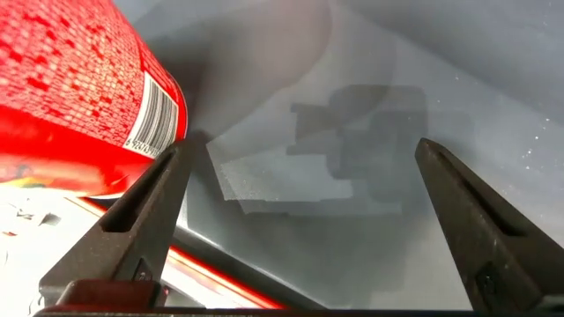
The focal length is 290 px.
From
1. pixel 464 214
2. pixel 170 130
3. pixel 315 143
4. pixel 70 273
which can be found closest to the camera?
pixel 70 273

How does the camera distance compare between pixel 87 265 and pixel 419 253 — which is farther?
pixel 419 253

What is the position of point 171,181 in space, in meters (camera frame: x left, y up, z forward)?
(0.039, -0.007, 0.101)

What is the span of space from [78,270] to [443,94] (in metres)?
0.17

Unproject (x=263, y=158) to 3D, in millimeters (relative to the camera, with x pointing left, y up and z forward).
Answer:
(9, 1, 143)

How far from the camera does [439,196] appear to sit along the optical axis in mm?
111

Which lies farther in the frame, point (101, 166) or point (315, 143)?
point (315, 143)

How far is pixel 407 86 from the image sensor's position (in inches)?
6.19

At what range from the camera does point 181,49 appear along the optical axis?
0.15 metres

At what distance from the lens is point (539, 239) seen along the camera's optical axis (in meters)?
0.08

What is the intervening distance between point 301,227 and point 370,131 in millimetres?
60

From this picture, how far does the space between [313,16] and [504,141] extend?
123 mm

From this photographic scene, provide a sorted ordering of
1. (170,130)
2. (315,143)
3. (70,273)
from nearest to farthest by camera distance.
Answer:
(70,273)
(170,130)
(315,143)

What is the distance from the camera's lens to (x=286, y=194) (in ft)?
0.46

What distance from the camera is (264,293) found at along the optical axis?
0.435 ft

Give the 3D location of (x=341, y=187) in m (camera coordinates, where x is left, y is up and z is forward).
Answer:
(-0.029, -0.014, 0.144)

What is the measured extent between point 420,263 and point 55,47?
15.9cm

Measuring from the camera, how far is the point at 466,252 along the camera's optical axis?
92mm

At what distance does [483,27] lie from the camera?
0.551 ft

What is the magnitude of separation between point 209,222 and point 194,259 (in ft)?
0.06

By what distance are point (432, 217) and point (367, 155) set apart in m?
0.04

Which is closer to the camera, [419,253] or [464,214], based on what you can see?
[464,214]

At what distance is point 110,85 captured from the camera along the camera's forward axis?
0.08m
